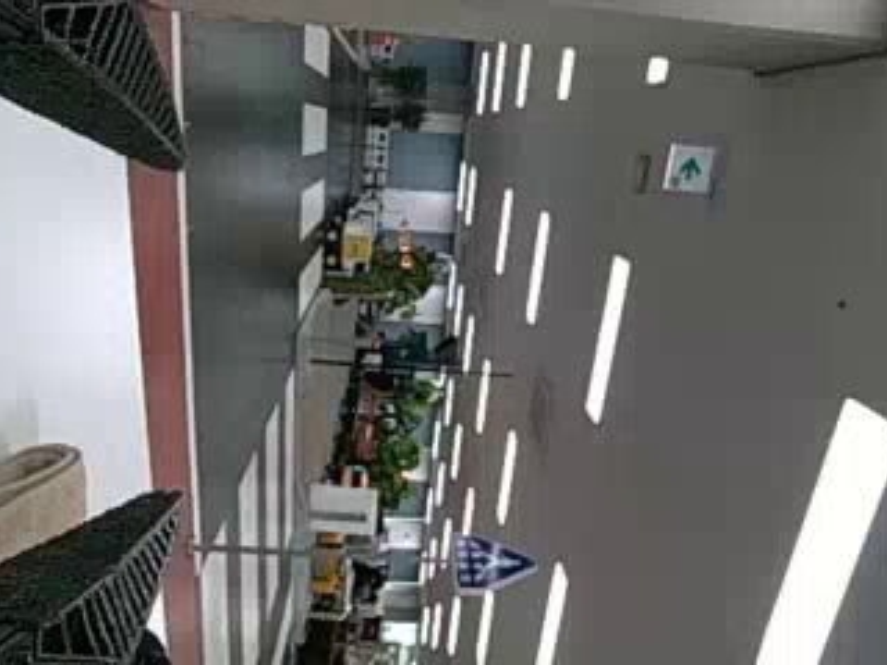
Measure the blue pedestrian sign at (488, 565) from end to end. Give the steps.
Real size: about 50.2 cm
Opposite edges: (455, 565), (536, 565)
Apparent size = 536 - 455 = 81 px
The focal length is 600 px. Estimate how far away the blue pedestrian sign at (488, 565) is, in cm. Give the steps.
Depth = focal length * real size / apparent size = 600 * 50.2 / 81 = 371.9 cm
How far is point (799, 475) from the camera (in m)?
2.368
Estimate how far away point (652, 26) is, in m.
2.130
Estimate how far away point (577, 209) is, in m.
5.524
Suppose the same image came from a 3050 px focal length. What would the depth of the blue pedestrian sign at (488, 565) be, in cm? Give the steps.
Depth = focal length * real size / apparent size = 3050 * 50.2 / 81 = 1890.2 cm
